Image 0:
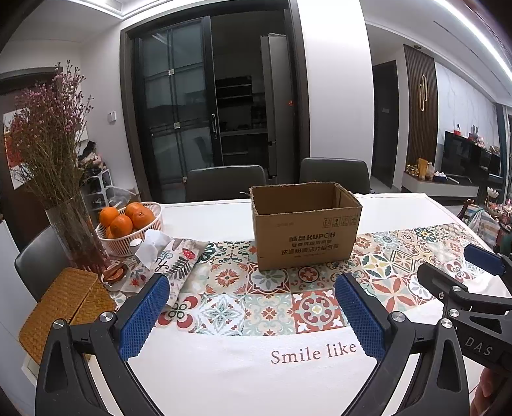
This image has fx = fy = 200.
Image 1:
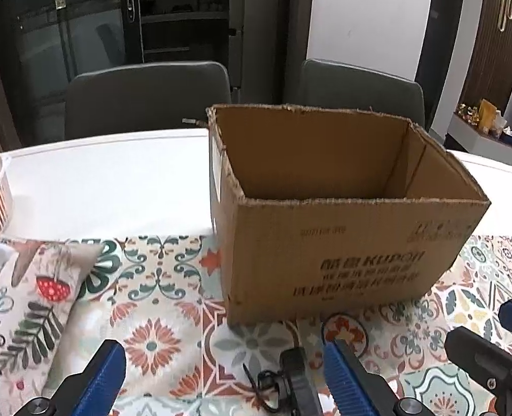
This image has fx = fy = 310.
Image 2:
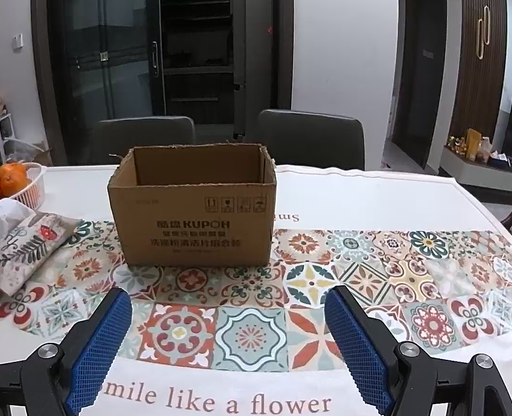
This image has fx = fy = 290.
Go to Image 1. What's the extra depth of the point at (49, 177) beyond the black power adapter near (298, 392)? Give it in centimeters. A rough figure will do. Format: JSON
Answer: {"estimate_cm": 24}
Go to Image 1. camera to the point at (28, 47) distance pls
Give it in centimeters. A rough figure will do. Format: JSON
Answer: {"estimate_cm": 109}
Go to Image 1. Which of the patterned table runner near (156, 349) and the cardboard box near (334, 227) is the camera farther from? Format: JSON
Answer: {"estimate": "patterned table runner"}
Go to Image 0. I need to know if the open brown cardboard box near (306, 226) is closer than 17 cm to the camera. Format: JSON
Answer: {"estimate": false}
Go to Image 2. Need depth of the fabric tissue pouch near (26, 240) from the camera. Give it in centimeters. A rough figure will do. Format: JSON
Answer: {"estimate_cm": 39}
